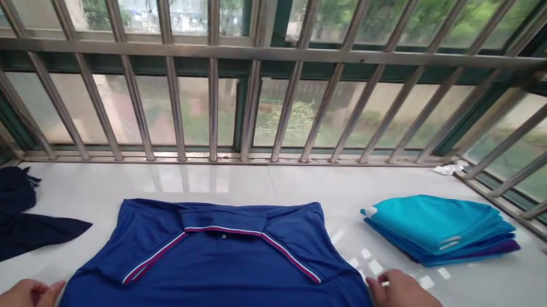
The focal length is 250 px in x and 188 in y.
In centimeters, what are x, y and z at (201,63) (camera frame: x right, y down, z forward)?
(-17.8, -29.0, 60.7)

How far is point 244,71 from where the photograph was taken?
66.6 centimetres

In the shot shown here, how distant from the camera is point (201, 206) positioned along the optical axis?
0.58 meters

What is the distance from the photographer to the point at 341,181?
82.2 centimetres

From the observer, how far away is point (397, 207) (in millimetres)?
636

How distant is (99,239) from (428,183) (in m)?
0.94

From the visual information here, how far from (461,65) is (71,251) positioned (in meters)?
1.05

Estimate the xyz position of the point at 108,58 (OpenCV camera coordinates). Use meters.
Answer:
(-0.407, -0.311, 0.576)

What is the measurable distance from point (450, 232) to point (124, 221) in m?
0.70

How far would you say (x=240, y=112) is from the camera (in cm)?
76.6

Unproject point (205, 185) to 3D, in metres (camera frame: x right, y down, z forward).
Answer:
(-0.239, 0.149, 0.837)

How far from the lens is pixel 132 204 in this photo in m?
0.58

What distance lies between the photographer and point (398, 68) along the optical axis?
70.5 cm

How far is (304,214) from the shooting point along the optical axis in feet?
2.09

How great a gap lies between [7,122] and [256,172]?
30.65 inches

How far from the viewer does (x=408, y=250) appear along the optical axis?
1.805ft

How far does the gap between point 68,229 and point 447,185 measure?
1070 millimetres

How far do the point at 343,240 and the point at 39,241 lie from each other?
683mm
